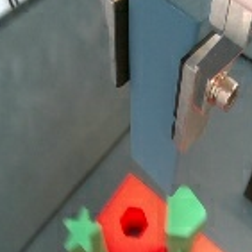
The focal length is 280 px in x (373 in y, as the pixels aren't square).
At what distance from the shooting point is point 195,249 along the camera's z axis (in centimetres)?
34.2

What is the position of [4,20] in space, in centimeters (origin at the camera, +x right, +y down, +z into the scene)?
(-17.6, -11.4, 42.2)

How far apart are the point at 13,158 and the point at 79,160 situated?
0.331ft

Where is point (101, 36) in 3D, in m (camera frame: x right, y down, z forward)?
(-0.042, -0.113, 0.488)

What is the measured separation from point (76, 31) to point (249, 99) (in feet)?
1.095

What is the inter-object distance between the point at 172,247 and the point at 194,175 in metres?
0.202

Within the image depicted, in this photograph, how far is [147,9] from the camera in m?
0.127

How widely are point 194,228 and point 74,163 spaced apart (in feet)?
0.824

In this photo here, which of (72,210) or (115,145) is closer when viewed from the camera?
(72,210)

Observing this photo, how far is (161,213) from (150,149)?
0.677ft

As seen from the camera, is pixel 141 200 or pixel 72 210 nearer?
pixel 141 200

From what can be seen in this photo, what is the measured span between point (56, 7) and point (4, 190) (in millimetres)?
223

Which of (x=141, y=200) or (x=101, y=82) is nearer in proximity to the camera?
(x=141, y=200)

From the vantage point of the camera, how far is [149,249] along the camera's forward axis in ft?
1.139

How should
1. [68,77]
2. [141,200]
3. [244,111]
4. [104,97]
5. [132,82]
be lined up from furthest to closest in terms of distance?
[244,111] → [104,97] → [68,77] → [141,200] → [132,82]

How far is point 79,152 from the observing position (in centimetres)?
46.0

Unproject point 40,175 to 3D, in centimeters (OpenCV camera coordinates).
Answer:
(-13.0, 5.7, 42.7)

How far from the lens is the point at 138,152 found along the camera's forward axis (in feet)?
0.632

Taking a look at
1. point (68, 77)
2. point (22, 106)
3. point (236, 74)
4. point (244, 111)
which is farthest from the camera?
point (236, 74)

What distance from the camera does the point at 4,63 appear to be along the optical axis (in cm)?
41.1

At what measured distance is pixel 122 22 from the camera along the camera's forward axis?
0.458 feet

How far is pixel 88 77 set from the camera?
1.553ft

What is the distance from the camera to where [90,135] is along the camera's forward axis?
18.50 inches
